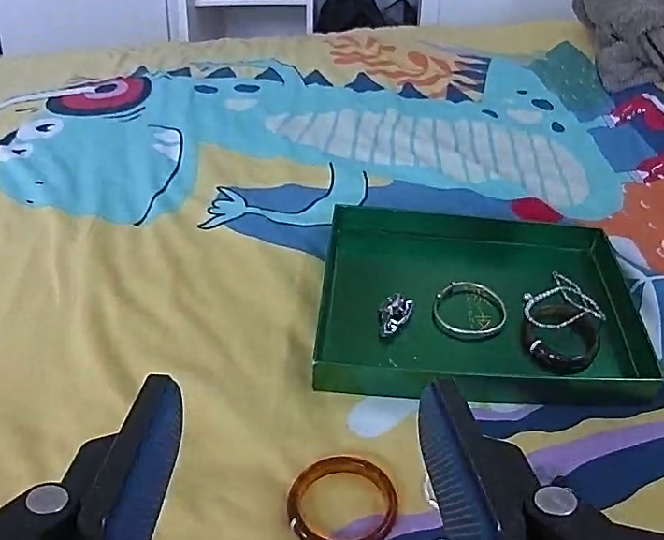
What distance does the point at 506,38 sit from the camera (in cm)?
122.1

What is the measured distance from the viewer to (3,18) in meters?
2.039

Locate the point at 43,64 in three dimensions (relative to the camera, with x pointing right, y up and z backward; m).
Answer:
(-0.638, 0.452, -1.106)

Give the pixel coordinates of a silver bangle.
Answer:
[469,312]

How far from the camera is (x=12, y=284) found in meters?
0.524

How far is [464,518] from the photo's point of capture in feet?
0.292

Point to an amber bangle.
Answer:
(342, 503)

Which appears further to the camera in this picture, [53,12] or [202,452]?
[53,12]

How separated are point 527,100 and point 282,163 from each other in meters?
0.477

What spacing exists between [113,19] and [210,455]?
2167 millimetres

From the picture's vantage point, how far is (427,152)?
2.451 ft

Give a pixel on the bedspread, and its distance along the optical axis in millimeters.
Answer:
[24, 330], 480 millimeters

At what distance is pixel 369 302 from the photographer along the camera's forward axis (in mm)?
535

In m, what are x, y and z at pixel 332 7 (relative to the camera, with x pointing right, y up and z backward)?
(0.009, 0.842, -1.720)

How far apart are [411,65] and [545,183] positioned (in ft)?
1.544

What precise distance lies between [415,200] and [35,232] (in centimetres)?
43.9

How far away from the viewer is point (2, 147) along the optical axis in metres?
0.753

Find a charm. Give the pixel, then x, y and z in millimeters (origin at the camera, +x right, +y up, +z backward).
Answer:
(394, 316), at (55, -42, -510)

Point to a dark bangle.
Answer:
(562,344)

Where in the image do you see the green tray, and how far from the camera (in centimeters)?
(484, 379), 43.2 centimeters

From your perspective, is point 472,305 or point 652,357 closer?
point 652,357

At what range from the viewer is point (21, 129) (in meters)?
0.814

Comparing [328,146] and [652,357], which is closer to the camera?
[652,357]
